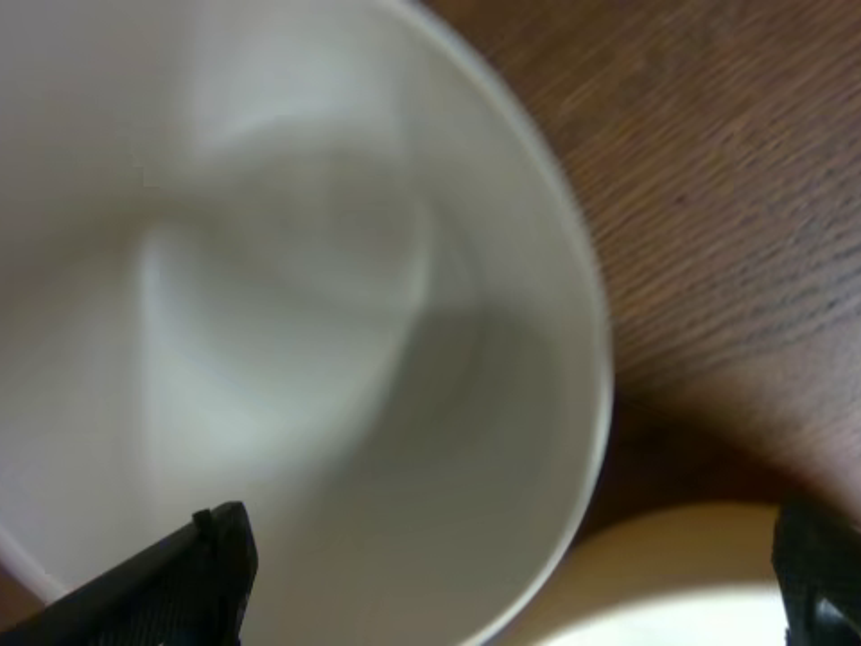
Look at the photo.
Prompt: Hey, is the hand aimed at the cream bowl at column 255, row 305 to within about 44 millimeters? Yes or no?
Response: no

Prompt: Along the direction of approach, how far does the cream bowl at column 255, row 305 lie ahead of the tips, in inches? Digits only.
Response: 4.1

